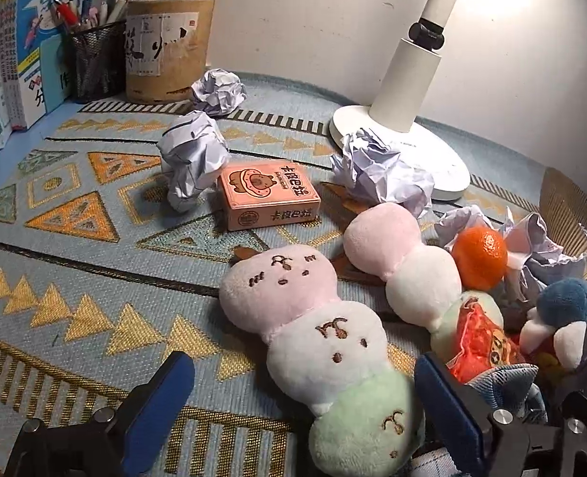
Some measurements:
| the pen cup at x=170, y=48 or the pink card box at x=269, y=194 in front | The pink card box. |
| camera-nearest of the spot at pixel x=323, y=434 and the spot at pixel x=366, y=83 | The spot at pixel x=323, y=434. |
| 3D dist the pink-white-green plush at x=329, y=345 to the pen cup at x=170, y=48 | 11.6 inches. |
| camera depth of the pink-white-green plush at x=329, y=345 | 3.9 inches. |
